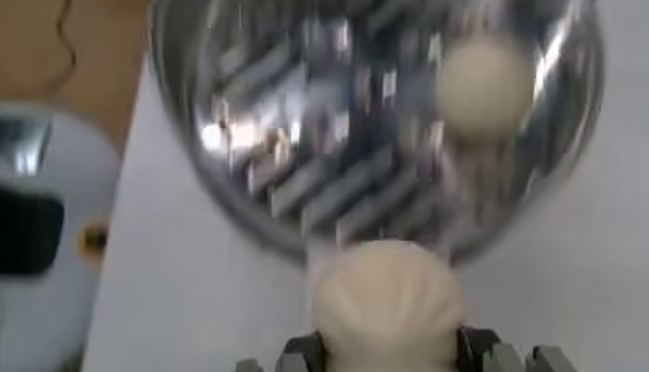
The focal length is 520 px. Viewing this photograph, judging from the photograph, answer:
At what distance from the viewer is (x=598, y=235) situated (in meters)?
0.532

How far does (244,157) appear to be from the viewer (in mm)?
384

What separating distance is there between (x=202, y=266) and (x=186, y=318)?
0.051 m

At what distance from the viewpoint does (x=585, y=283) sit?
512 mm

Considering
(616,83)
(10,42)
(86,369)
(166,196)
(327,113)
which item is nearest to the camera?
(327,113)

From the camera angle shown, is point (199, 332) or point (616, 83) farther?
point (616, 83)

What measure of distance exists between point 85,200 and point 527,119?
3.098 ft

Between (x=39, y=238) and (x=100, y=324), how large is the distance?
59.3 centimetres

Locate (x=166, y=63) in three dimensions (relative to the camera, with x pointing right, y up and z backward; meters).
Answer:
(-0.098, 0.076, -0.337)

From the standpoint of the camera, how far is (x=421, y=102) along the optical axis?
40.5 cm

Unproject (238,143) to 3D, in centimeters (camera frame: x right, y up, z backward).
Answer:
(-6.2, 3.1, -38.9)

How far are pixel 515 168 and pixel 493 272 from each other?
0.580ft

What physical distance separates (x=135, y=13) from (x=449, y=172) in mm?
1323

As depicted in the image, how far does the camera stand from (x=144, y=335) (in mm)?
479

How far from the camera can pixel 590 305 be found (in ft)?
1.655

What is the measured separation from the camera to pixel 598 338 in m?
0.493

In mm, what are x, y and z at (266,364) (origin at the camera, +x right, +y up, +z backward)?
(-54, -167, -475)

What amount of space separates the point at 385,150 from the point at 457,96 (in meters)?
0.066

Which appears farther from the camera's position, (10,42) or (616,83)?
(10,42)

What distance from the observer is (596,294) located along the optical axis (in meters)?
0.509

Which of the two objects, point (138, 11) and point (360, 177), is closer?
point (360, 177)

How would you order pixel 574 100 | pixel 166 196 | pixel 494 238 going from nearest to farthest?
pixel 494 238
pixel 574 100
pixel 166 196

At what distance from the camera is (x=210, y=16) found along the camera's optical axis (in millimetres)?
408
